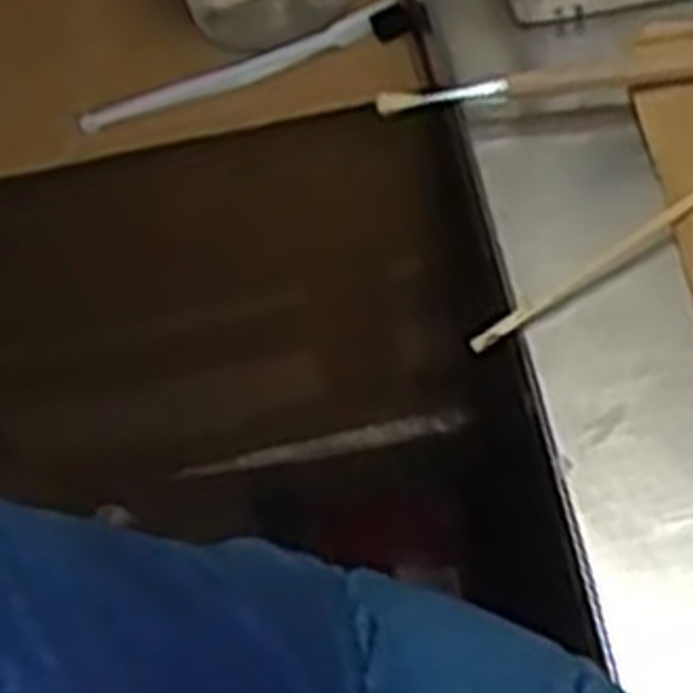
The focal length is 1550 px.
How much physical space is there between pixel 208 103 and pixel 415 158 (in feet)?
0.363

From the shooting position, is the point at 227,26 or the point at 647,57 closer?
the point at 647,57

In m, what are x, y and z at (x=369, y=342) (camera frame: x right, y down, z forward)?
(0.014, -0.003, 0.951)

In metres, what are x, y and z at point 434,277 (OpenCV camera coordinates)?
(0.051, -0.040, 0.901)

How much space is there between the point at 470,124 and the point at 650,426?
16.9 centimetres

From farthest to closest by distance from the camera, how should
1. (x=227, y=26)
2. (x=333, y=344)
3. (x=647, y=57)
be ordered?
(x=333, y=344) → (x=227, y=26) → (x=647, y=57)

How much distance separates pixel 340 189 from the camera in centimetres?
83.5

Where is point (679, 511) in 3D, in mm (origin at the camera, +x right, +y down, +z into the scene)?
(112, 56, 516)

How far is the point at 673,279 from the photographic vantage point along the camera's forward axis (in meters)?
0.572

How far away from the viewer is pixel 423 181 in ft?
2.718

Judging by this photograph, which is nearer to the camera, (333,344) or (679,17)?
(679,17)

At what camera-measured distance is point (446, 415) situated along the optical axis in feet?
3.284

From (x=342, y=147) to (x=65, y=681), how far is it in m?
0.572

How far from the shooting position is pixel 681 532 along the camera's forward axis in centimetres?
51.0

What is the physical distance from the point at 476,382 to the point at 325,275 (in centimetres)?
13.5

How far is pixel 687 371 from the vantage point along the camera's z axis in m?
0.543

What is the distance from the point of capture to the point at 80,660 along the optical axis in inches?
10.14

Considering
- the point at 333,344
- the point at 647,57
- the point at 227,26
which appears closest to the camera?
the point at 647,57

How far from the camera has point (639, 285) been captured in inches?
22.68

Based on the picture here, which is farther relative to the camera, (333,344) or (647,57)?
(333,344)

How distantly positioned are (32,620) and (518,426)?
77.5 cm

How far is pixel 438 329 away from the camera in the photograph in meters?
0.942

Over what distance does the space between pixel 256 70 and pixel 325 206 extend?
0.090 metres
